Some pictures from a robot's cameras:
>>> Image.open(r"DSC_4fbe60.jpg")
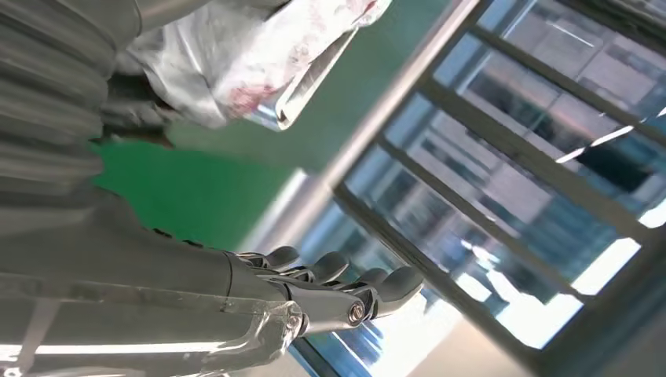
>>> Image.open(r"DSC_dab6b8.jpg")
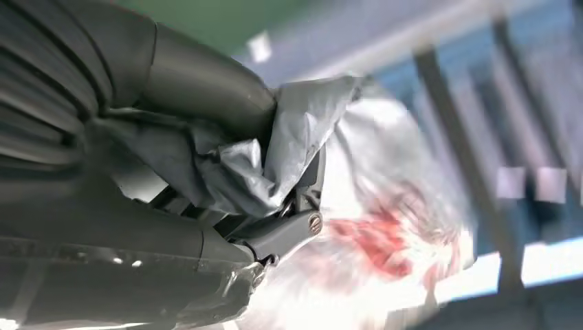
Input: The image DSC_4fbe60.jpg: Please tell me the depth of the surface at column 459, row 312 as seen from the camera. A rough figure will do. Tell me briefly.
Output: Approximately 8 feet.
